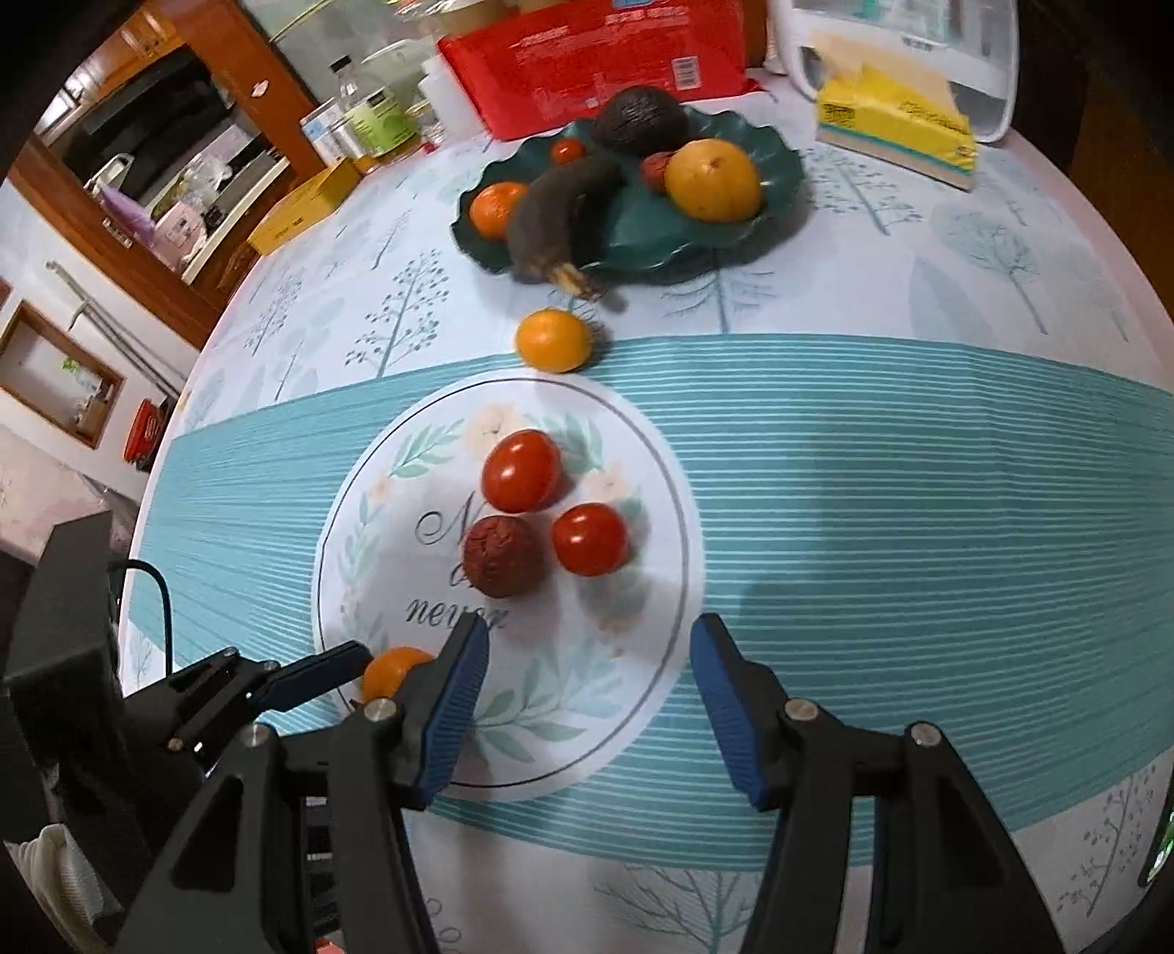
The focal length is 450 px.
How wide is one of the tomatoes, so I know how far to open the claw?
Around 0.035 metres

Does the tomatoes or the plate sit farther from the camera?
The plate

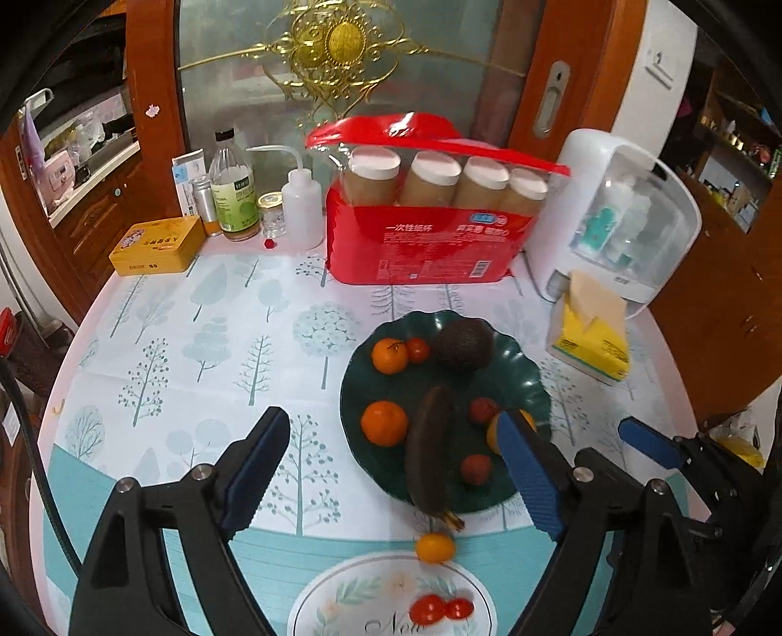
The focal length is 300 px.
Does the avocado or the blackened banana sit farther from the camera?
The avocado

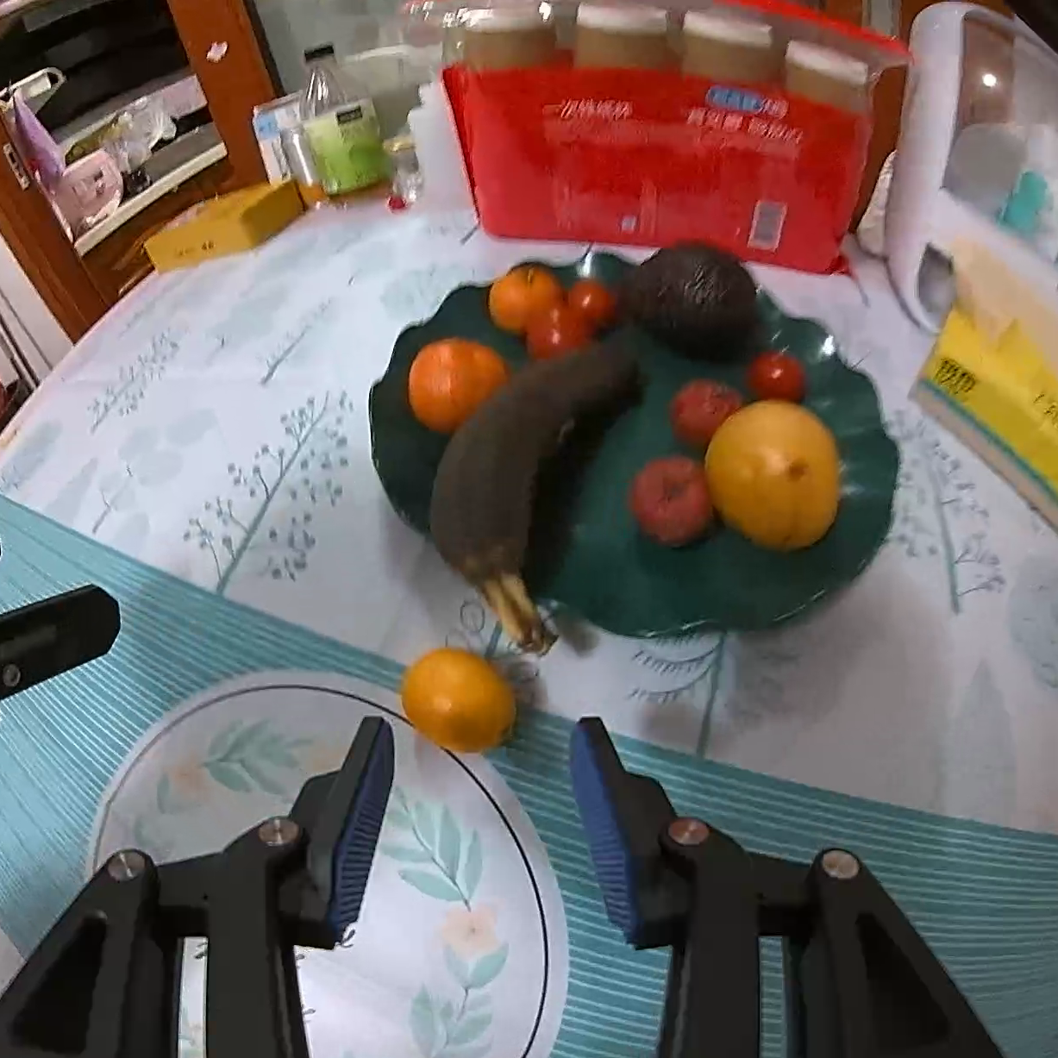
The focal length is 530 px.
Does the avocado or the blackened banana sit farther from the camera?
The avocado

